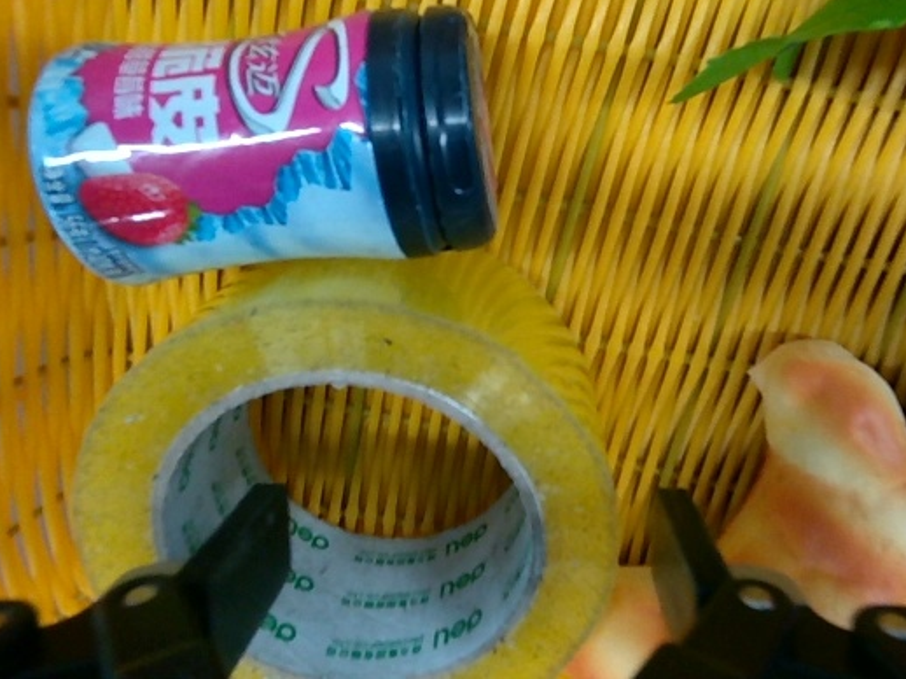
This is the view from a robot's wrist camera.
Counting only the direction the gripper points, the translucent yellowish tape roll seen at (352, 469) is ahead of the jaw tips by 3 centimeters.
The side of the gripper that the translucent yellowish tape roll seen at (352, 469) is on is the left.
